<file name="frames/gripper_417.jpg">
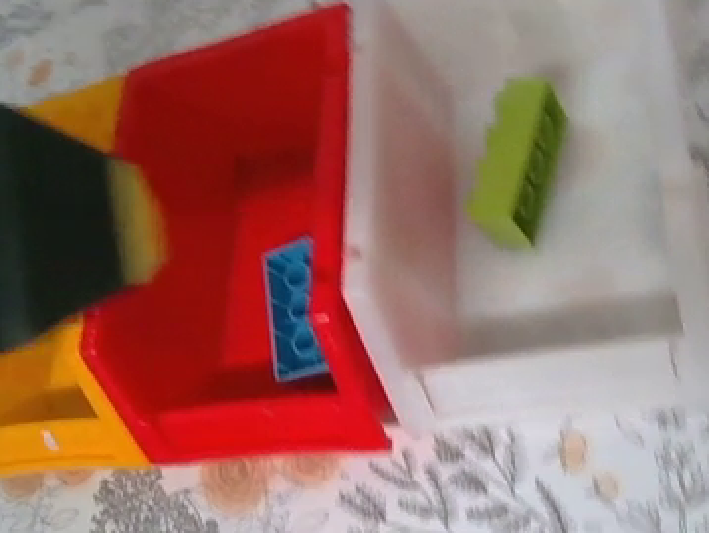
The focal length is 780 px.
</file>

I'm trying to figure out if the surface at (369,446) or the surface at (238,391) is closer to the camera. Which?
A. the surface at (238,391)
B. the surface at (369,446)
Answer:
B
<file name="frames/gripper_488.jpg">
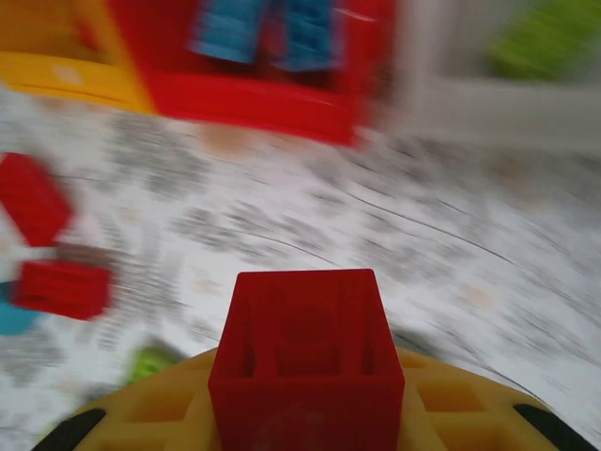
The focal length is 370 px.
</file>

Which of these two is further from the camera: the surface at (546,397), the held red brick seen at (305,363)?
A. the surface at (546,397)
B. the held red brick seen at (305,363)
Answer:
A
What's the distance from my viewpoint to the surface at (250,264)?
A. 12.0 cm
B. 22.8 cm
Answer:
B
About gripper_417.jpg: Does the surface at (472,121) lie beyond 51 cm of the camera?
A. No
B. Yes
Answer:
A
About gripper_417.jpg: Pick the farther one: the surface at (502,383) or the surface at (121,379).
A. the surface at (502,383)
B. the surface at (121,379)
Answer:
B
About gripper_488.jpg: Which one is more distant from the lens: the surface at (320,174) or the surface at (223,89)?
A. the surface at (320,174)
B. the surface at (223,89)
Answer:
A
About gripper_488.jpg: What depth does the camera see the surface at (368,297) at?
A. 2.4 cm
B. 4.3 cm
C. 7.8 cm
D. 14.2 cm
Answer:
C
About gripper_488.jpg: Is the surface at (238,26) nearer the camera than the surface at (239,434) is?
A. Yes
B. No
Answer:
B
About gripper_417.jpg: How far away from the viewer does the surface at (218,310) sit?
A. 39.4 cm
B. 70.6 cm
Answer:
A
